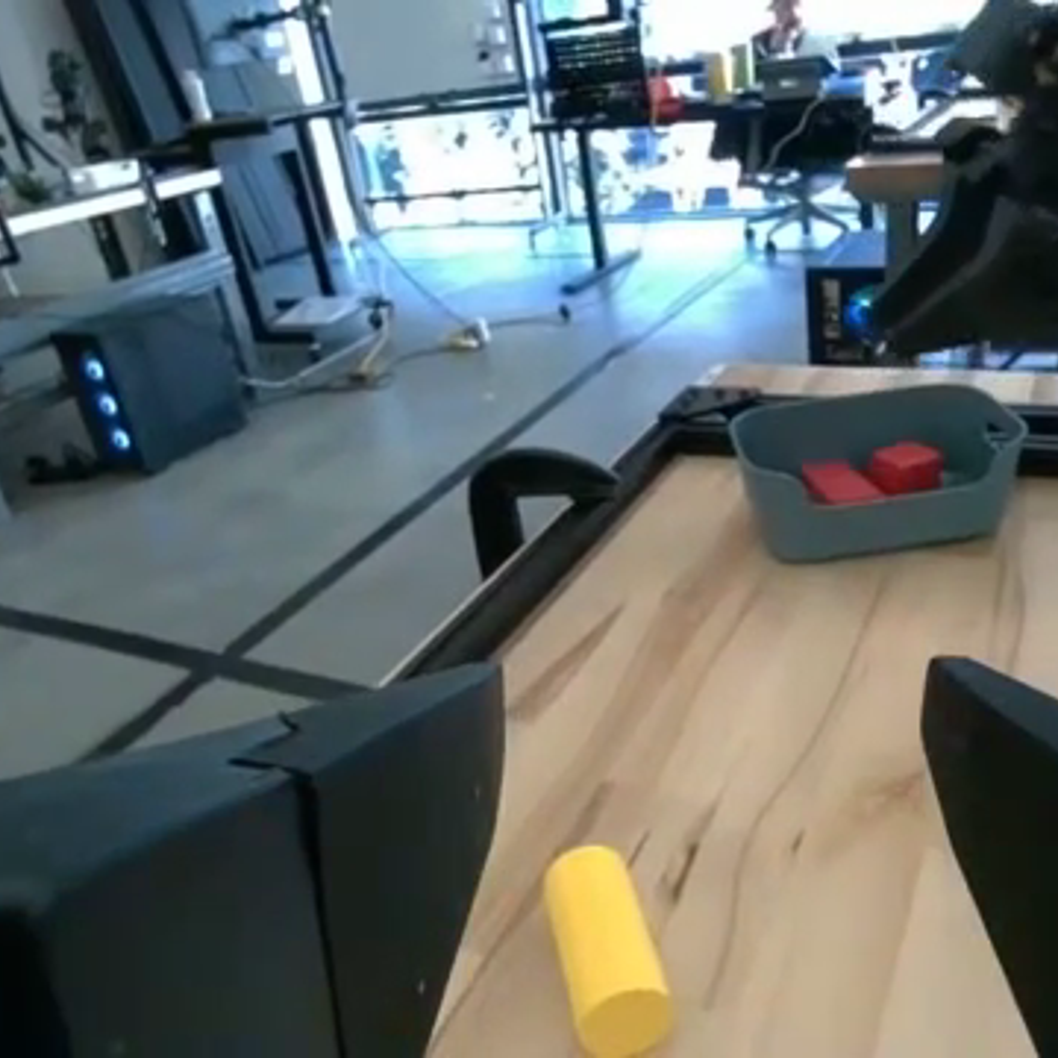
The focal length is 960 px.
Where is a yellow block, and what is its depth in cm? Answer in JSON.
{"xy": [603, 944], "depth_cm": 29.5}
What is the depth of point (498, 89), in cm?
441.2
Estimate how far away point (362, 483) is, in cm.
285.6
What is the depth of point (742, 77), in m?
3.68
